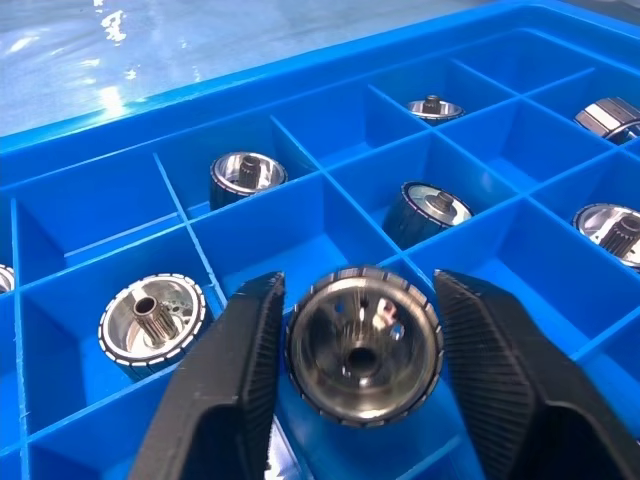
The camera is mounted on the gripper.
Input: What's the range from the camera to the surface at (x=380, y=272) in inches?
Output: Approximately 3.6 inches
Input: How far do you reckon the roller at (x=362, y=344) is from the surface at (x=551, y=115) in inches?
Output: Approximately 5.7 inches
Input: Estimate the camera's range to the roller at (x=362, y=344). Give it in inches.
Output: Approximately 3.7 inches
